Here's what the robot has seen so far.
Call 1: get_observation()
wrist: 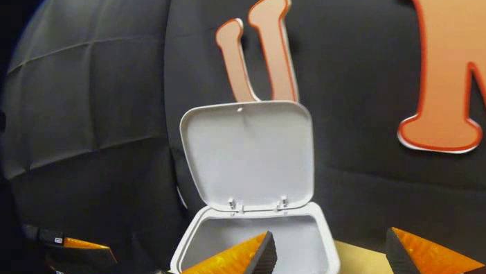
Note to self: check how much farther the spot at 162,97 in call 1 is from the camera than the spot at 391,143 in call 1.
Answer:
60.0 centimetres.
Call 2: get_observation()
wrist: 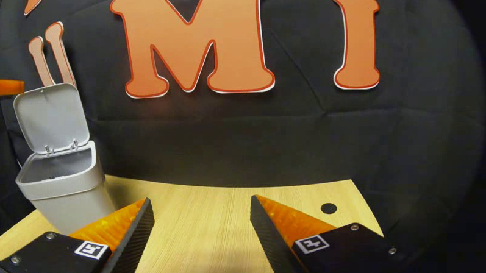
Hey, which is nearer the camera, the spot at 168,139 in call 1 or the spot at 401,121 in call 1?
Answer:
The spot at 401,121 in call 1.
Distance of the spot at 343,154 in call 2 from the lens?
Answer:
65.2 centimetres.
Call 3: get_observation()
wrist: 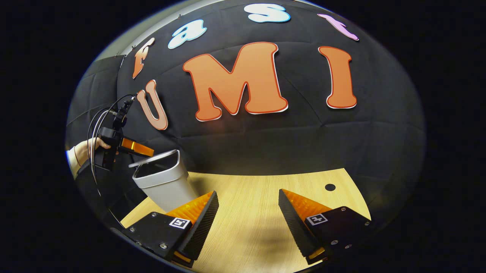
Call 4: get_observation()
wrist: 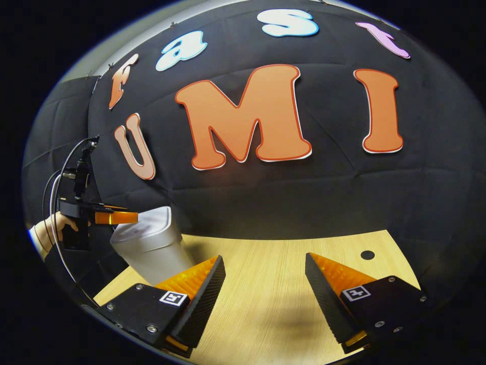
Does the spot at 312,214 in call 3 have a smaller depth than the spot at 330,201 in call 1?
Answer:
Yes.
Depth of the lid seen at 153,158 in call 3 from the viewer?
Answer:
48.4 centimetres.
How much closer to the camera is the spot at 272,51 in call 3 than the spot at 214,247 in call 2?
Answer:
11.9 centimetres.
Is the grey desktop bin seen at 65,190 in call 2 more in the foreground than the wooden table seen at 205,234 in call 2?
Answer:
Yes.
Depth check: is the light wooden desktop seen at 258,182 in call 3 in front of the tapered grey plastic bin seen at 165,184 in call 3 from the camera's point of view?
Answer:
No.
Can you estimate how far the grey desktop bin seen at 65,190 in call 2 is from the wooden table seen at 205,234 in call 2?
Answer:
40.6 centimetres.
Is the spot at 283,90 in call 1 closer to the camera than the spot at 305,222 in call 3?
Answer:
No.
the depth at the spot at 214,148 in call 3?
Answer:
63.1 centimetres.
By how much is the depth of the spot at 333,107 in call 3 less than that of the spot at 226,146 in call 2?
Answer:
18.0 centimetres.
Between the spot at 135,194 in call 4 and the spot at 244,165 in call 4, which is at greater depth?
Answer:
The spot at 135,194 in call 4.
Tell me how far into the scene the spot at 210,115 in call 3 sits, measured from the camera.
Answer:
53.0 centimetres.
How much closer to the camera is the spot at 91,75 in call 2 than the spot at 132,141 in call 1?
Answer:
39.8 centimetres.
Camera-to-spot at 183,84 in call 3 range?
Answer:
46.8 centimetres.
